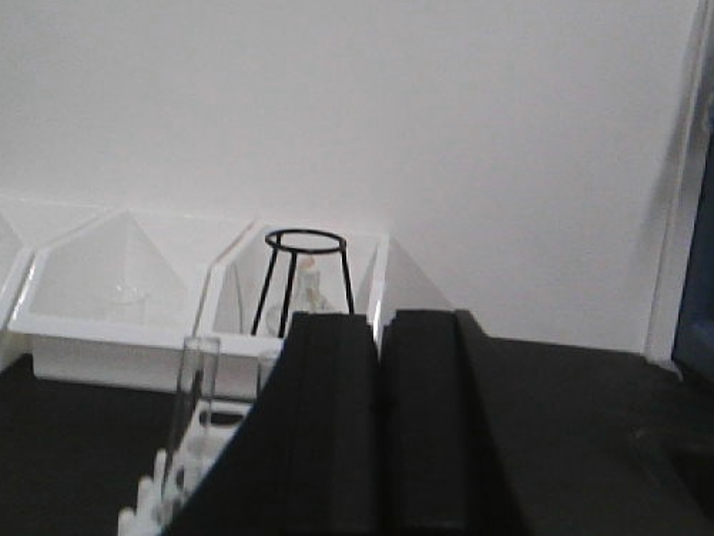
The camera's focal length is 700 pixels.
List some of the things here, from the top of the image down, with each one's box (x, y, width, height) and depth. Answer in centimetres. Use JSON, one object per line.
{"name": "white plastic bin", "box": [10, 211, 239, 180], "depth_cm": 70.6}
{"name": "white plastic bin", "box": [197, 224, 192, 175], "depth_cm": 68.3}
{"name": "black wire stand", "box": [251, 228, 104, 110], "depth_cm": 73.1}
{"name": "clear plastic cup", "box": [95, 284, 53, 40], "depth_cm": 68.7}
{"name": "clear plastic tube", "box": [257, 349, 22, 47], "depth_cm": 58.7}

